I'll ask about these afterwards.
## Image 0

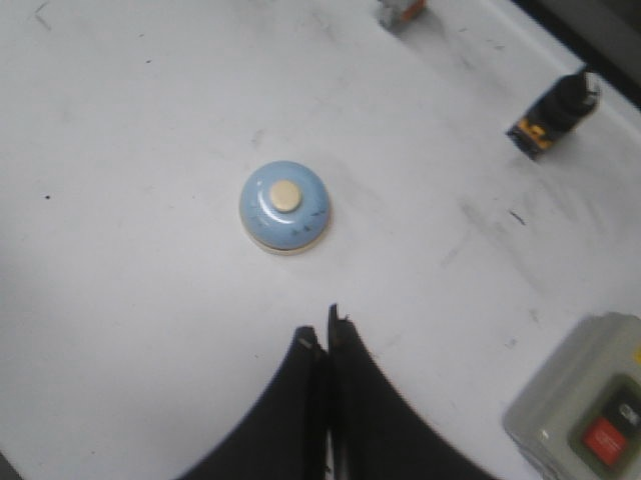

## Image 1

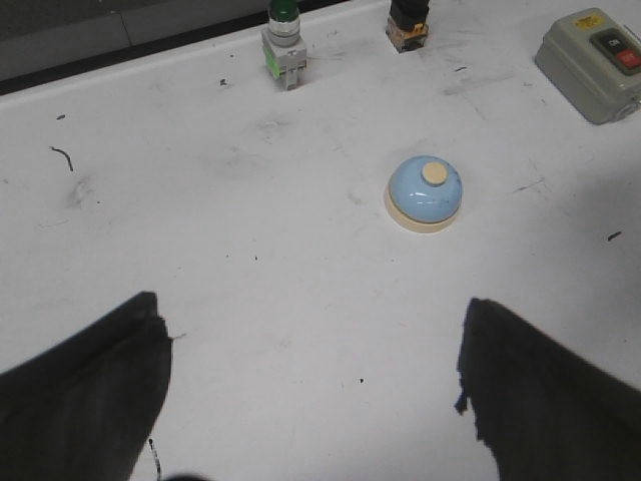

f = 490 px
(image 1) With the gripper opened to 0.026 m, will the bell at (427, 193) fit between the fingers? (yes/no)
No
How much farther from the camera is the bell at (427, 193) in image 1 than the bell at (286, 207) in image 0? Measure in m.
0.082 m
